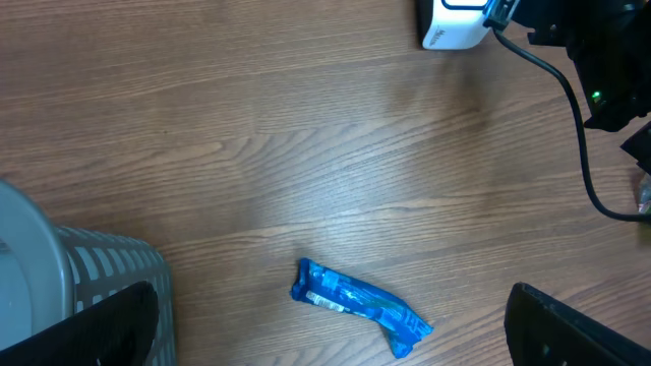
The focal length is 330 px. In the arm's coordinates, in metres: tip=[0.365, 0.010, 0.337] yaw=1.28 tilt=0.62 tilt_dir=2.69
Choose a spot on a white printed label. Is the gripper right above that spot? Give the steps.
White printed label: pixel (319, 300)
Spot straight below the gripper: (294, 249)
Error right in the picture ≈ 0.032 m
Error up in the picture ≈ -0.060 m
Picture right, in the arm's axes = (cos(yaw), sin(yaw)) = (cos(1.28), sin(1.28)) = (0.287, 0.958)
Picture up, in the arm's axes = (-sin(yaw), cos(yaw)) = (-0.958, 0.287)
Move = error right × picture right + error up × picture up = 0.032 × (0.287, 0.958) + (-0.060) × (-0.958, 0.287) = (0.067, 0.013) m
Goal = tip + move = (0.365, 0.010) + (0.067, 0.013) = (0.432, 0.023) m
Distance to move = √(0.067² + 0.013²) = 0.068 m
Lined up (within 0.02 m)? 0.068 ≥ 0.02, so no
